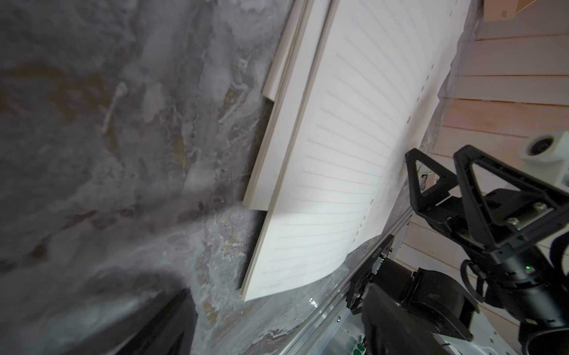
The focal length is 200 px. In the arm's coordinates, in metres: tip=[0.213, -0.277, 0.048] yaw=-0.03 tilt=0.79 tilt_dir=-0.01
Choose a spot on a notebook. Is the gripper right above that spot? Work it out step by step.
Notebook: pixel (388, 46)
Spot straight below the gripper: (238, 255)
Error right in the image ~ 0.105 m
Error up in the image ~ 0.104 m
Image right, in the arm's axes = (cos(yaw), sin(yaw)) = (cos(-0.03), sin(-0.03)) = (1.000, -0.030)
Image up, in the arm's axes = (-sin(yaw), cos(yaw)) = (0.030, 1.000)
Move = error right * image right + error up * image up = 0.105 * (1.000, -0.030) + 0.104 * (0.030, 1.000) = (0.108, 0.101) m
Target = tip + move = (0.213, -0.277) + (0.108, 0.101) = (0.321, -0.176) m
Length of the move = sqrt(0.108**2 + 0.101**2) = 0.148 m
Lined up (within 0.02 m)? 0.148 >= 0.02, so no
